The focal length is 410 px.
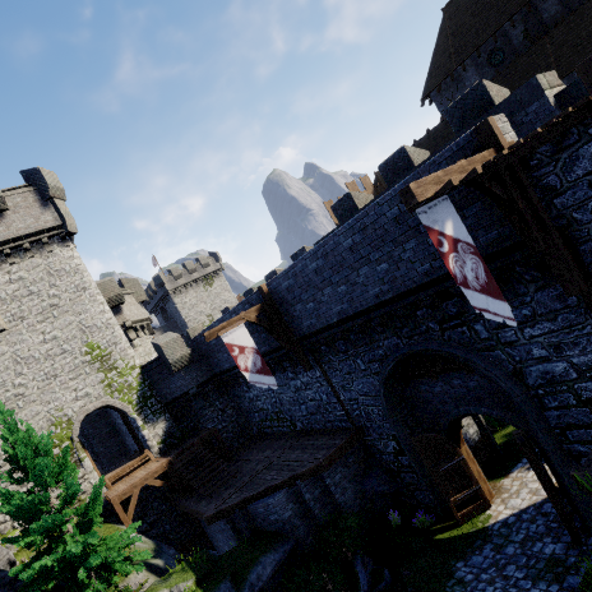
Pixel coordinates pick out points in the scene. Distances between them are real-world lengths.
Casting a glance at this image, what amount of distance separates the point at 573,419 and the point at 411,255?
223 inches

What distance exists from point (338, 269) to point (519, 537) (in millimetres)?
9988

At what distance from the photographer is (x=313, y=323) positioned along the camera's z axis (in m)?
15.5

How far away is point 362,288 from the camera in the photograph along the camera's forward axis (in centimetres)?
1308

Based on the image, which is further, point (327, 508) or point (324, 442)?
point (324, 442)

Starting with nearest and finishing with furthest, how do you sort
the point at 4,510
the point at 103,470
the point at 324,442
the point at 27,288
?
the point at 4,510, the point at 324,442, the point at 27,288, the point at 103,470

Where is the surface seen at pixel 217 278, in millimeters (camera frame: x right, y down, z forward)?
(-12591, -2566, 64298)

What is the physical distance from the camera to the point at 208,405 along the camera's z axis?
23618 mm

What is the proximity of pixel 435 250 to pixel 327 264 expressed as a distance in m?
3.87

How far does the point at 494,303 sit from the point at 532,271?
9.23 feet

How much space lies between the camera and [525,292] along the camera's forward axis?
1020 centimetres

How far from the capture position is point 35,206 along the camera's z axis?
73.7ft

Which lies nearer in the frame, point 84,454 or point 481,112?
point 481,112

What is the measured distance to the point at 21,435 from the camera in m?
12.9

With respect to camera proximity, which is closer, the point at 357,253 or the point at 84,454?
the point at 357,253

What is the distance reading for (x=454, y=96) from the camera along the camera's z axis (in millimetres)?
36638

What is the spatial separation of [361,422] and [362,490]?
2.65 meters

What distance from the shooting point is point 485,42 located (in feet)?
111

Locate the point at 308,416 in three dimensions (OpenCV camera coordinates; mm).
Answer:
(537, 5792, 19177)

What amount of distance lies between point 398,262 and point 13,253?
2073 cm

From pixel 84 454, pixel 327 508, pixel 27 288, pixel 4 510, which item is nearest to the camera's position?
pixel 4 510

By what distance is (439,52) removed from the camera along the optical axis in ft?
122

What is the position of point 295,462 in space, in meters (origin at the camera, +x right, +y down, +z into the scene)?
(-0.05, 6.90, 16.40)
